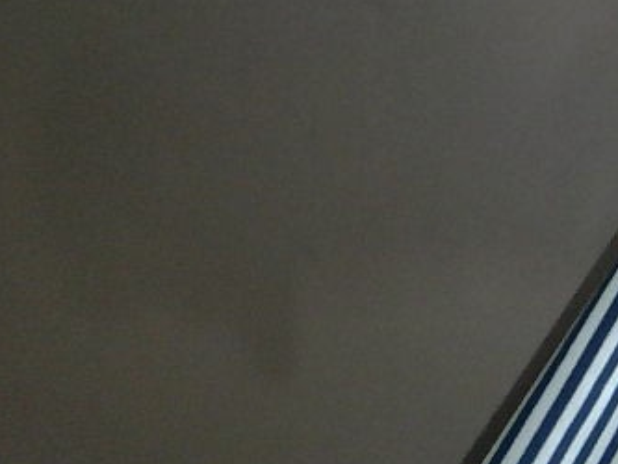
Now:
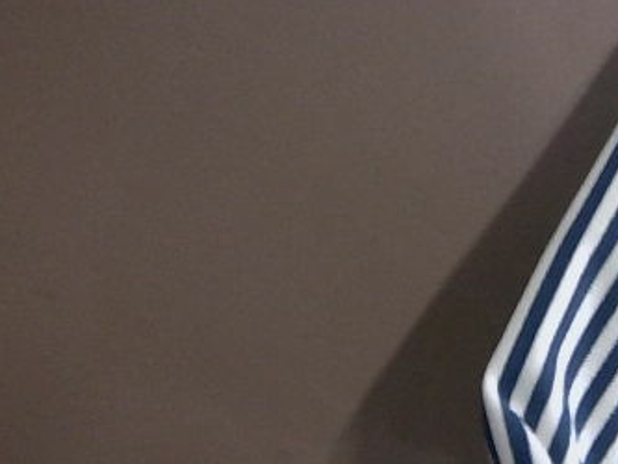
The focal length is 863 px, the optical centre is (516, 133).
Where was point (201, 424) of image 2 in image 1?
out of view
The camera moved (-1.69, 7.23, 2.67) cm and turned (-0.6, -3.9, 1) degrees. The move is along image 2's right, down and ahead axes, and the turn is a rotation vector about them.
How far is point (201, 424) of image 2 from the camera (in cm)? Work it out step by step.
In image 1: out of view, so can't triangulate
Estimated depth ≈ 18.4 cm
